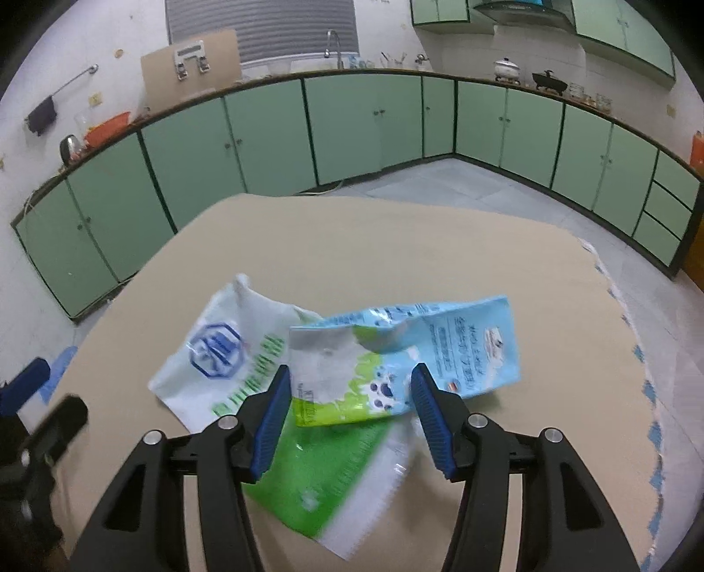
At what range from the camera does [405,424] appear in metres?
0.121

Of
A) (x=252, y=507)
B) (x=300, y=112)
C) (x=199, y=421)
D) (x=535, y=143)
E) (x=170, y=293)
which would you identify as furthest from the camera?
(x=535, y=143)

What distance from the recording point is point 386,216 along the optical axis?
0.297m

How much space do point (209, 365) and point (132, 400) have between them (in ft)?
0.280

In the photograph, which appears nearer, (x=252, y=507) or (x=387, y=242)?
(x=252, y=507)

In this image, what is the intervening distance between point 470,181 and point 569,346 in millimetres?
1899

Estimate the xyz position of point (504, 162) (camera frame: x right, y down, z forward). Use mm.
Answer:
(1204, -1085, 1690)

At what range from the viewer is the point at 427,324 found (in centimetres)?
13.3

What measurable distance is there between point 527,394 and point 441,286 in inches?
4.25

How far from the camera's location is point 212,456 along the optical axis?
5.8 centimetres

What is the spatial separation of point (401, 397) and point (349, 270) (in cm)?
13.5

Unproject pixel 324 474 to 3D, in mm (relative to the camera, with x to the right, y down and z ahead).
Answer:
(-13, 81, 107)

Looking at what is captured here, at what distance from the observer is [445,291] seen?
204mm

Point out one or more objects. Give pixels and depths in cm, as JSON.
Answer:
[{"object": "crumpled blue-green milk carton", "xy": [409, 352], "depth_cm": 13.0}]

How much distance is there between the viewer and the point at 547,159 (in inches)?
53.79

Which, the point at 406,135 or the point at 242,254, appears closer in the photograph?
the point at 242,254

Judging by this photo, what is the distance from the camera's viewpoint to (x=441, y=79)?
1.503 m

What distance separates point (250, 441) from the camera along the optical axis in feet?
0.231
